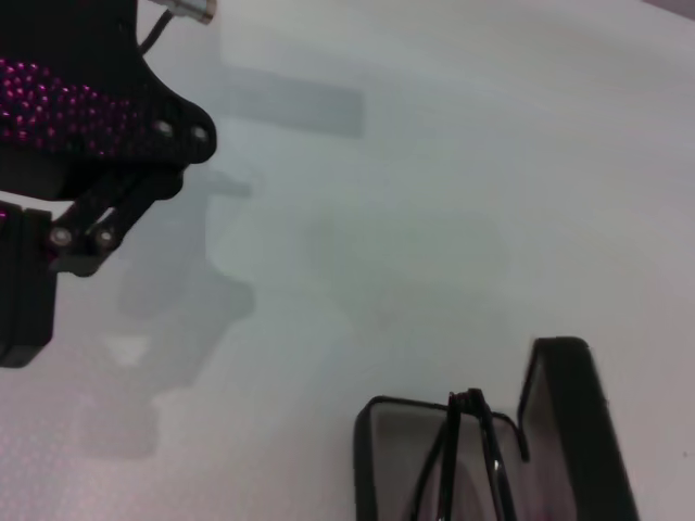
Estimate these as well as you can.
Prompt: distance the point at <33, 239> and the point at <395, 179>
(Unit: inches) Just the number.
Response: 8.9

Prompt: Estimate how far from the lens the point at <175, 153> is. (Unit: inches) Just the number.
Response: 7.1

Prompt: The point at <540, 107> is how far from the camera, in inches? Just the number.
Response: 18.0

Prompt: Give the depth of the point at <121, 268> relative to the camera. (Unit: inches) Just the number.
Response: 10.6

